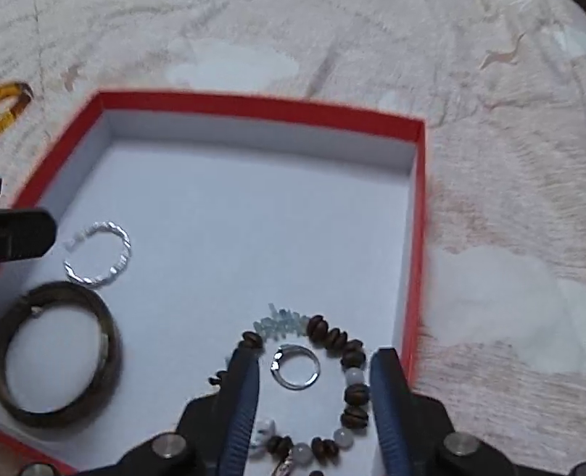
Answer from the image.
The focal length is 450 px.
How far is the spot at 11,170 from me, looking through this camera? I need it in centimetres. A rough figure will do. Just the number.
26

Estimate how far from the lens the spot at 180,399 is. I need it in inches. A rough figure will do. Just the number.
7

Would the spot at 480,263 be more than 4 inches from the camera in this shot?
yep

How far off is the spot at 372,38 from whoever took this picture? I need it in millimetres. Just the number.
360

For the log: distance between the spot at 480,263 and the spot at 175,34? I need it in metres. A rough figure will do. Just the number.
0.33

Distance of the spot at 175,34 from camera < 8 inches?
nope

